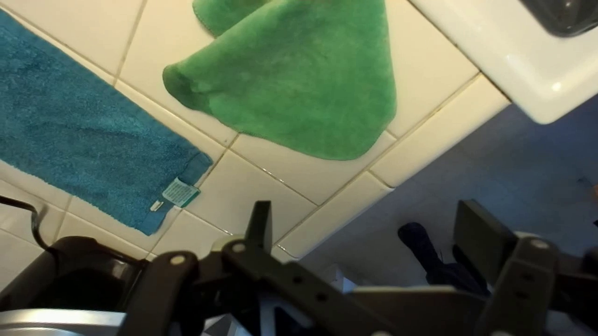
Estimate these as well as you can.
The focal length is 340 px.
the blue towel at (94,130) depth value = 0.326 meters.
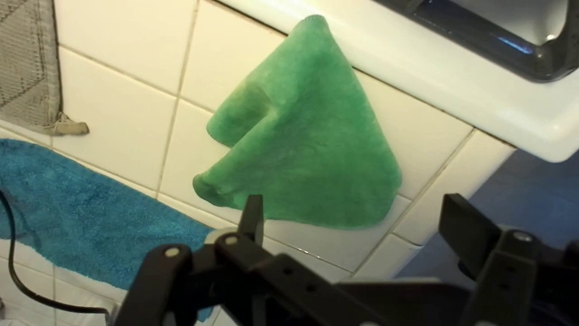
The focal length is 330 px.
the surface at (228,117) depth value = 0.264 meters.
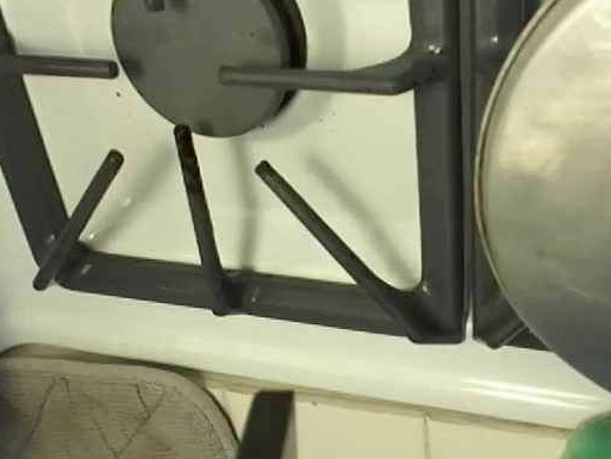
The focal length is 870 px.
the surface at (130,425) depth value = 0.499 meters.
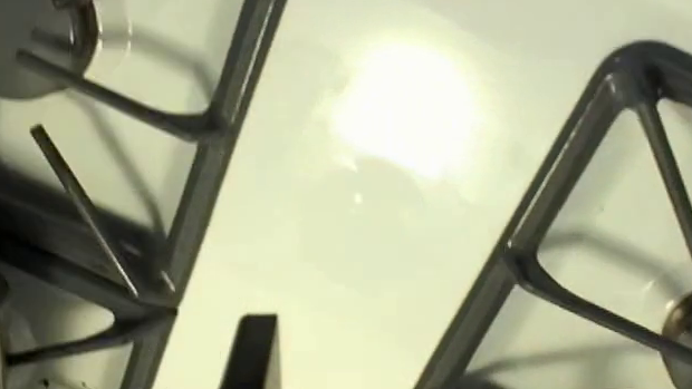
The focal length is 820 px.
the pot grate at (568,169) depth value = 0.391 meters.
